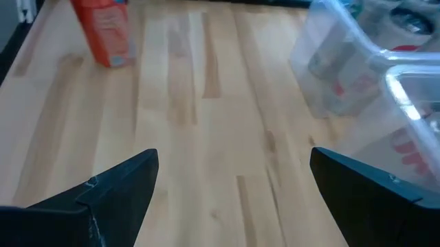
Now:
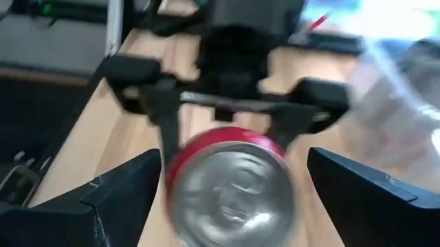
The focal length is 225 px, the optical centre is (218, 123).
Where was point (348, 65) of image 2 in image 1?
[301, 16]
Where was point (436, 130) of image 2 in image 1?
[388, 69]
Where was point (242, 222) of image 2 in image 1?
moved
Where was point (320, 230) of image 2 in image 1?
[284, 187]
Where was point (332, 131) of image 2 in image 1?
[289, 86]
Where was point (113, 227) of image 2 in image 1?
on the gripper
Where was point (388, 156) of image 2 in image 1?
[343, 105]
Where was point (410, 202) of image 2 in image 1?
on the gripper
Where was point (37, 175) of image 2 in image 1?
out of view
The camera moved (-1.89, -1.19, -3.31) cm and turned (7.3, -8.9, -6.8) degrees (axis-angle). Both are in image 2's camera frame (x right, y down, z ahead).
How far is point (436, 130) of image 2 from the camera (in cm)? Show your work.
Match in image 1: (388, 69)
Lens distortion: small
Without the rotation = (388, 69) rotated by (-7.3, 8.9, 6.8) degrees = (451, 118)
Shift in x = 451 - 436 = 15 px
Pixels from centre = 451 - 218 = 233 px
Depth = (focal length * move right - pixels from centre * move ahead) / shift = (225 * (-1.89) - 233 * (-3.31)) / 15 = (-425.25 - (-771.23)) / 15 = 345.98 / 15 = 23.1 cm
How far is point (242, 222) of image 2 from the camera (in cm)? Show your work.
Match in image 1: it moved, so can't triangulate
Estimated depth ≈ 10.1 cm
